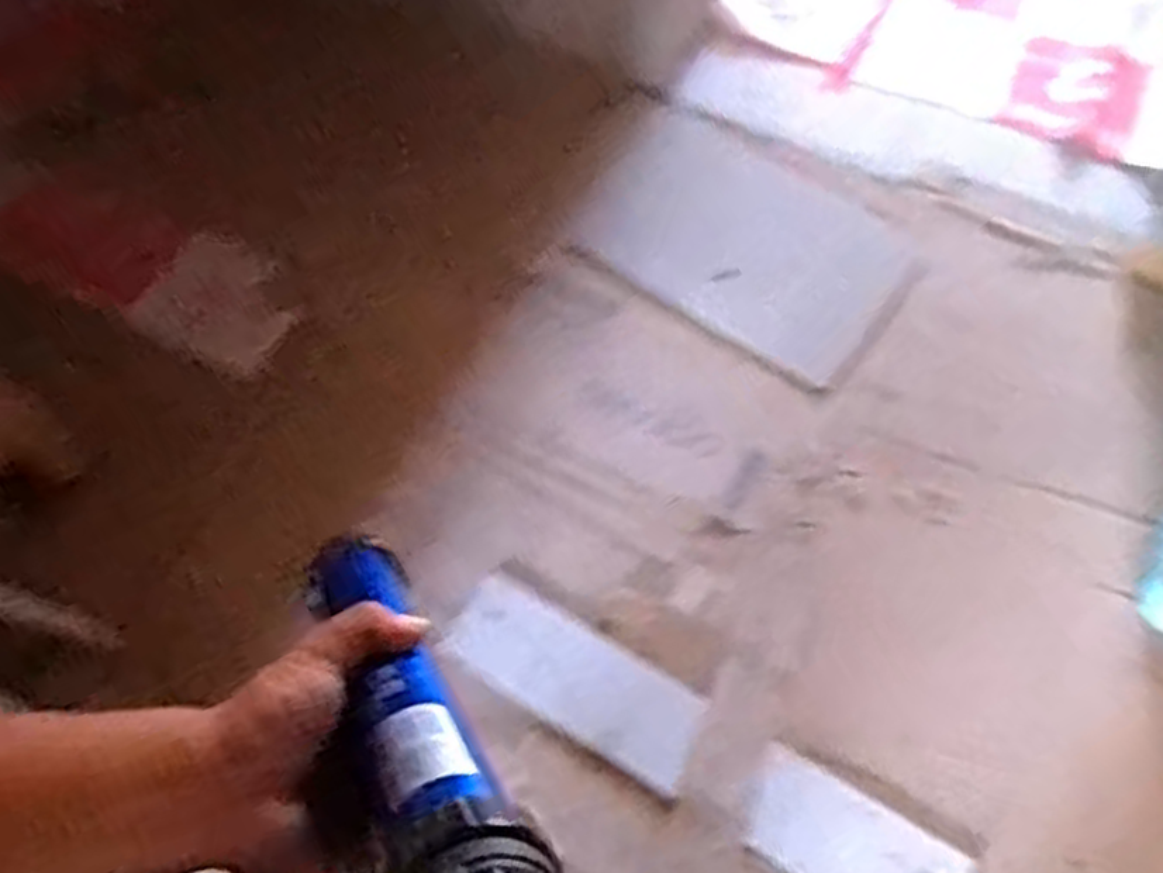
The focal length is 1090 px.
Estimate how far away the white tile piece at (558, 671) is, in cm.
161.3
